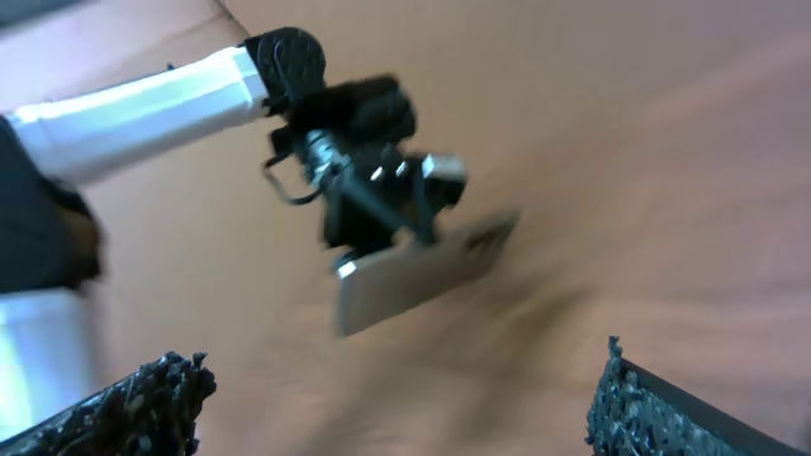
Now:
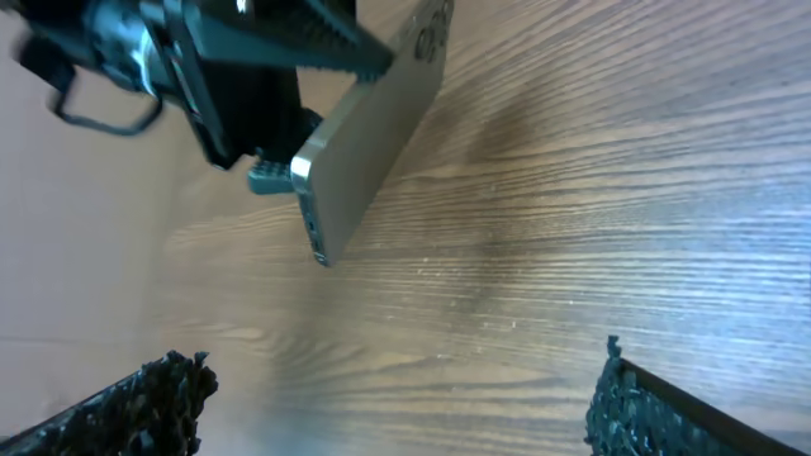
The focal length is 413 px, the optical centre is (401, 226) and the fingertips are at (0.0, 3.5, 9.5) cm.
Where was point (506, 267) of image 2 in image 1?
[519, 393]
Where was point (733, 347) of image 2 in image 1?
out of view
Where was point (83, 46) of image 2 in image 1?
[301, 149]
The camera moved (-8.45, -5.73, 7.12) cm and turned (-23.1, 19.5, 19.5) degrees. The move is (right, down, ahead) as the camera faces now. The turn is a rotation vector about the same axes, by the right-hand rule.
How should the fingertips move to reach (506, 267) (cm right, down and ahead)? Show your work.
Same point in image 1: (519, 393)
Lens distortion: small
Corrected for the turn = (519, 393) rotated by (23.1, -19.5, -19.5) degrees = (390, 196)
Parallax in x = 390 - 506 = -116 px
Pixels from centre = 390 - 401 = -11 px
Depth = (focal length * move right - pixels from centre * move ahead) / parallax = (413 * (-8.45) - (-11) * 7.12) / (-116) = (-3489.85 - (-78.32)) / (-116) = -3411.53 / (-116) = 29.4 cm
Right of the camera = (x - centre x) * depth / focal length = (506 - 401) * 29.4 / 413 = 7.5 cm
Down from the camera = (y - centre y) * depth / focal length = (267 - 226) * 29.4 / 413 = 2.9 cm
From the fingertips = (right, down, depth) - fingertips = (7.5, 2.9, 29.4) - (0.0, 3.5, 9.5) = (7.5, -0.6, 19.9) cm
Would the fingertips close on that exact spot? no
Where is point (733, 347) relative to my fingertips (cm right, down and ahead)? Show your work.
Same point in image 1: out of view, so can't triangulate
Estimated depth: about 20.6 cm
Right of the camera: about 16.8 cm
Down from the camera: about 6.1 cm
From the fingertips = (right, down, depth) - fingertips = (16.8, 6.1, 20.6) - (0.0, 3.5, 9.5) = (16.8, 2.6, 11.1) cm
Would the fingertips close on that exact spot? no
